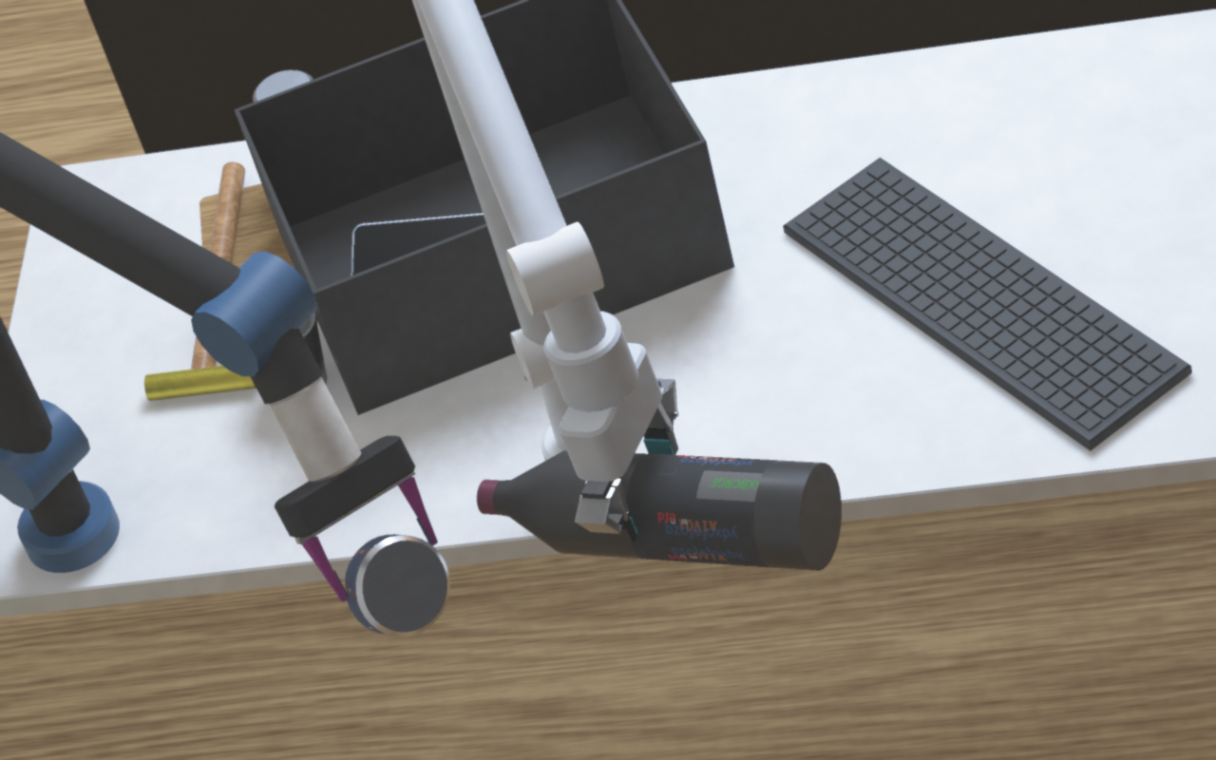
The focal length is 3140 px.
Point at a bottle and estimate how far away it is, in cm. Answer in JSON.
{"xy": [687, 510], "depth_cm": 255.1}
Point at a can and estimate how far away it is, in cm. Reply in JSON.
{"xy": [397, 584], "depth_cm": 262.5}
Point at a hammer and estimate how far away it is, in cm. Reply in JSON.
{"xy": [201, 362], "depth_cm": 312.6}
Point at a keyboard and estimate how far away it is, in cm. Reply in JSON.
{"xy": [988, 303], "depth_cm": 298.8}
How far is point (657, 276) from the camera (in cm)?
308.4
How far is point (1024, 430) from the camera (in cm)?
289.1
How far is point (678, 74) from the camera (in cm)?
375.6
